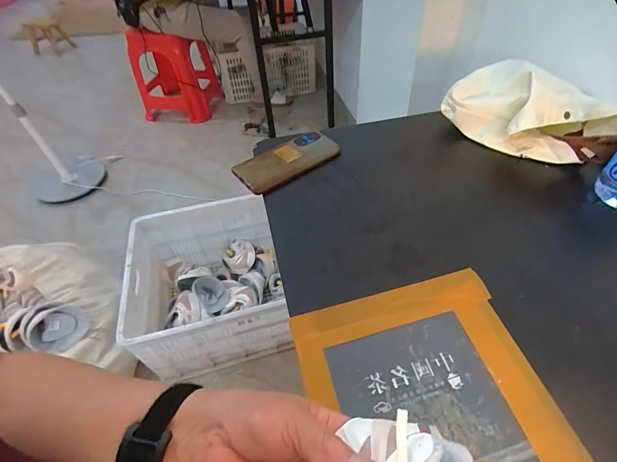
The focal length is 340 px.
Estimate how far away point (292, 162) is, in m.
0.532
